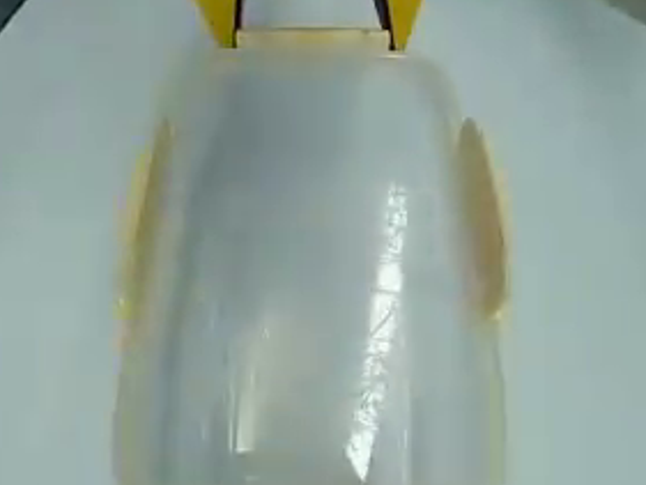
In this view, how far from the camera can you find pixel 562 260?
31.3 cm

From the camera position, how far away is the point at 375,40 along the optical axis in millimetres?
191

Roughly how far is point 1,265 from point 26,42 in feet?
0.651

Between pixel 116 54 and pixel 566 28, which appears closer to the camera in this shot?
pixel 116 54

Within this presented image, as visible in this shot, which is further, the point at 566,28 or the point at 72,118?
the point at 566,28

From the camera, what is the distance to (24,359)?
0.214m

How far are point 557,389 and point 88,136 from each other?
0.338 meters

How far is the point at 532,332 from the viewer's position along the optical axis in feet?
0.928

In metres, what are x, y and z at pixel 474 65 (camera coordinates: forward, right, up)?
(0.388, 0.131, 0.156)

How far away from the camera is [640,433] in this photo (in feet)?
0.881

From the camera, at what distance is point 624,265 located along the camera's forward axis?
32.8 cm

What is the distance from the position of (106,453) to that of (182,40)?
0.289 meters

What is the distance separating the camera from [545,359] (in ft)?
0.907

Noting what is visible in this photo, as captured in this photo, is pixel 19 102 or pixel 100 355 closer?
pixel 100 355

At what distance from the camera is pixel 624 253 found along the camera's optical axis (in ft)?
1.094

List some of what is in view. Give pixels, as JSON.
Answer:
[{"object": "clear plastic food container", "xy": [309, 299]}]

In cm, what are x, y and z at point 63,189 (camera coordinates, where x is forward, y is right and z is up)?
(26.2, -15.5, 3.6)

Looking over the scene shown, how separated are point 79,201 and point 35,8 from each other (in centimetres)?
22.2
